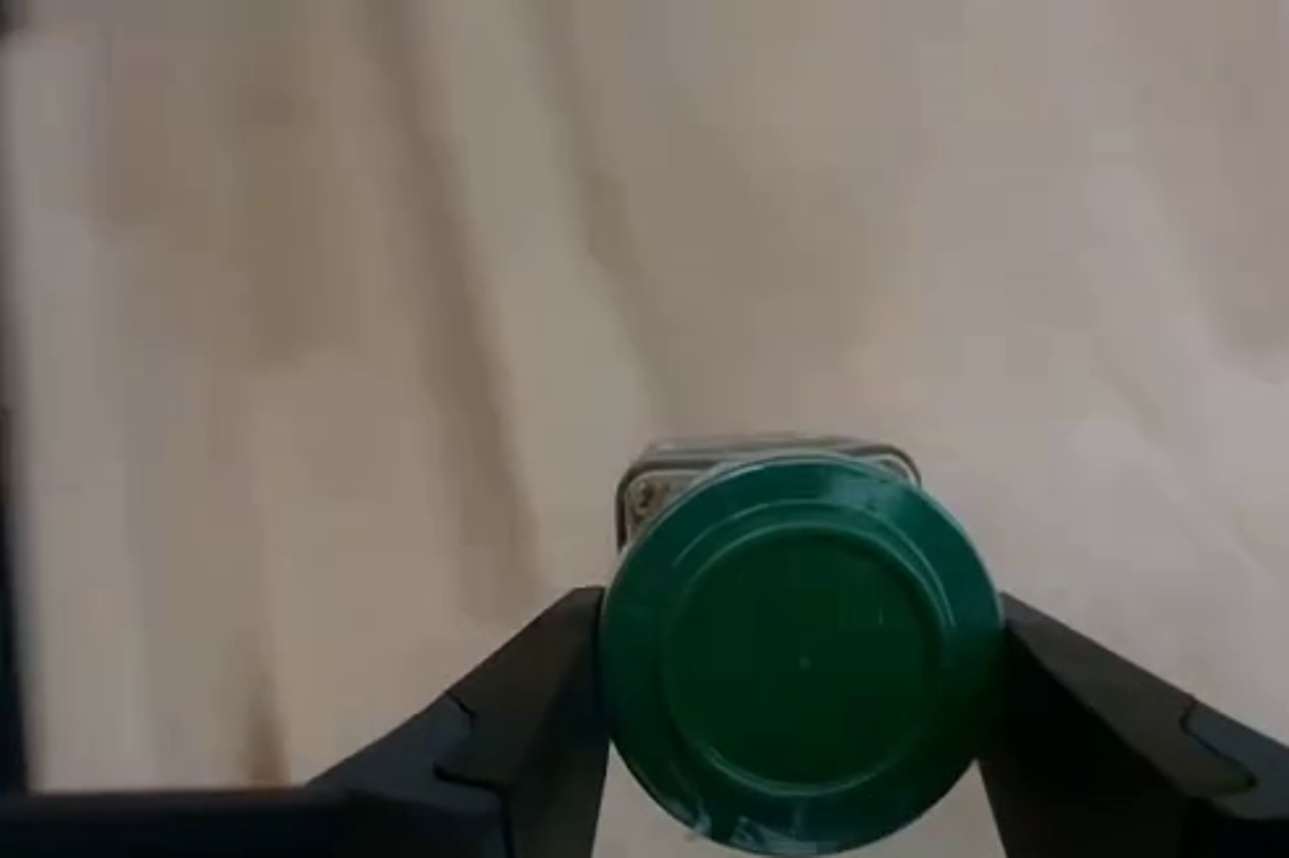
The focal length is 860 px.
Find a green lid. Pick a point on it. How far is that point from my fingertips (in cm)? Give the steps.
Where the fingertips would meet: pixel (798, 621), depth ≈ 10.9 cm
Green lid: pixel (802, 620), depth ≈ 8.8 cm
Ahead = object depth - fingertip depth = 8.8 - 10.9 = -2.1 cm
Right of the fingertips ≈ -0.2 cm
Down from the fingertips ≈ -0.4 cm
Distance = √(ahead² + right² + down²) = √((-2.1)² + (-0.2)² + (-0.4)²) = 2.1 cm
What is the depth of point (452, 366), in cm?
26.0
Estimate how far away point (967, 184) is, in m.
0.23
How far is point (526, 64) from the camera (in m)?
0.27
